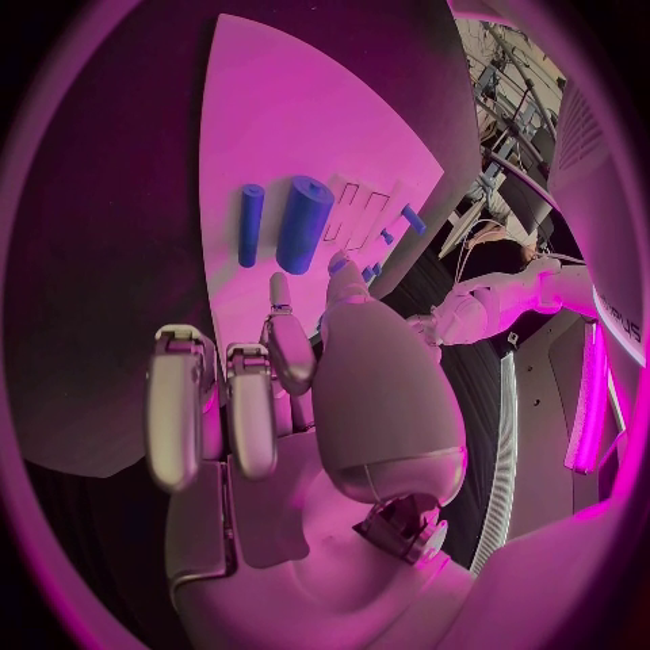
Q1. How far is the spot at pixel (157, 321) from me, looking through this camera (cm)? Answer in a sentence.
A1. Measured from the camera, the spot at pixel (157, 321) is 12.3 cm away.

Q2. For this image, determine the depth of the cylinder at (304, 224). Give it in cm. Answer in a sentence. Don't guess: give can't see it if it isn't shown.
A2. Along the camera's viewing axis, the cylinder at (304, 224) is 12.0 cm out.

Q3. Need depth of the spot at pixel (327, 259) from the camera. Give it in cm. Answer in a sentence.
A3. The range from the camera to the spot at pixel (327, 259) is 23.6 cm.

